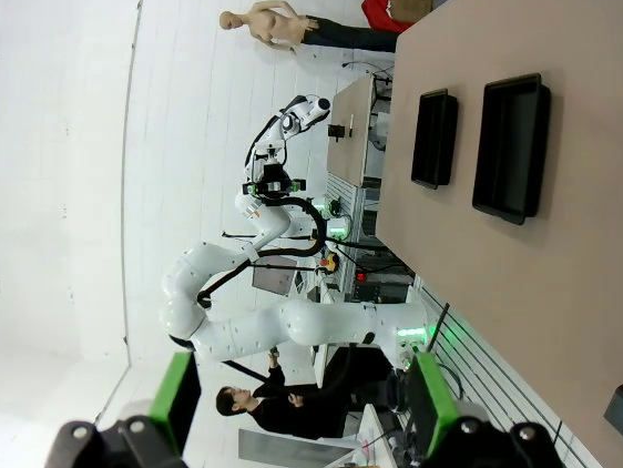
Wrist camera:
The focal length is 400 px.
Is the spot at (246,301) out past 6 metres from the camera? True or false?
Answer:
False
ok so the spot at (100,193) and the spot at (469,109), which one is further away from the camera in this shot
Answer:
The farther one is the spot at (100,193).
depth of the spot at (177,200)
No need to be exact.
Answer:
About 3.4 metres.
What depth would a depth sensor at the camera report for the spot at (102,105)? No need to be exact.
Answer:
It's 3.0 metres away.
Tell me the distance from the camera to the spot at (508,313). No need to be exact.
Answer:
Close to 0.5 metres.
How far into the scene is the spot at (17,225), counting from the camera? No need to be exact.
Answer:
I'd say 3.1 metres.
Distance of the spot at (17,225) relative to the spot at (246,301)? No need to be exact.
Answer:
My estimate is 2.4 metres.
